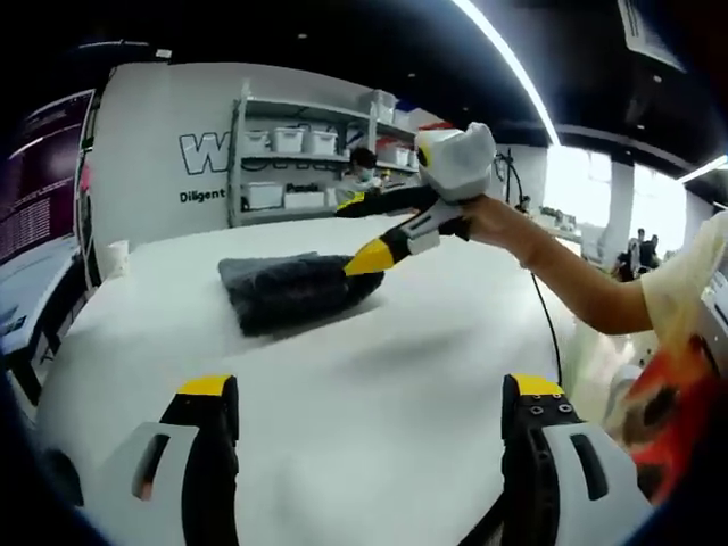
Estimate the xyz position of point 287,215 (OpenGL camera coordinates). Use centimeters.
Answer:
(-93.6, 66.0, -263.5)

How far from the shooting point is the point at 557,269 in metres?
0.224

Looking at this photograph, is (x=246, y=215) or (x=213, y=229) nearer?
(x=246, y=215)

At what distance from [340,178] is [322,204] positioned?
67.9 cm

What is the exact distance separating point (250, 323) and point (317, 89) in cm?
332.3

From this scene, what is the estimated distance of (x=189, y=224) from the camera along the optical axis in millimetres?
2036

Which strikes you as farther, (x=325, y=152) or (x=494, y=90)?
(x=494, y=90)

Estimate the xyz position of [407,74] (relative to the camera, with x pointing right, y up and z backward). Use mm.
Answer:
(567, 2827, -2550)

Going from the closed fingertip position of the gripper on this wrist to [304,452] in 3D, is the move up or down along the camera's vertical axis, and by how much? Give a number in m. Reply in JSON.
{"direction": "down", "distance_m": 0.079}

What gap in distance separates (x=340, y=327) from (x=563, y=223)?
3.835 m

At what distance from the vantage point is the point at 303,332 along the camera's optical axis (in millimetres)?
283

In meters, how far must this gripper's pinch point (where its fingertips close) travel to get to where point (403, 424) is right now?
0.087

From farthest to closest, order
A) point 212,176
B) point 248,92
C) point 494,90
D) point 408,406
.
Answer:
1. point 494,90
2. point 212,176
3. point 248,92
4. point 408,406

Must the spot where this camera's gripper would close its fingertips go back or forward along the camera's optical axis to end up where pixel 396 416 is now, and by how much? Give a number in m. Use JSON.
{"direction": "forward", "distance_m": 0.048}

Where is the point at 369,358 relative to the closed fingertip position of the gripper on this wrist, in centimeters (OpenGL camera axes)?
(0.4, -4.1, -12.1)

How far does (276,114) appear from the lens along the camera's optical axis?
213.1 cm

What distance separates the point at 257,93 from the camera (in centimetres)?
200.9

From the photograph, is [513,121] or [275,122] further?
[513,121]

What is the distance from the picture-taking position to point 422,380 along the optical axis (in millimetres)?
214

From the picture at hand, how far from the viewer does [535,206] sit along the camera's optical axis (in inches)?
184.56

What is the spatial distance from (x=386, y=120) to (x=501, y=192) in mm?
3778

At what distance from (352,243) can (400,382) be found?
21.86 inches

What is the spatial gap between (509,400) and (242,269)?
0.408 meters

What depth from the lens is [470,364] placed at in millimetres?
234

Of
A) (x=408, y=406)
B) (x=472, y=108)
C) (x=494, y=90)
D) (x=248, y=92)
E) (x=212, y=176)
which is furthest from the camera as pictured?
(x=472, y=108)

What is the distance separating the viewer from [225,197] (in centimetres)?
223.8

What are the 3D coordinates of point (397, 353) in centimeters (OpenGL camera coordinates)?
(3.3, -8.9, -25.7)
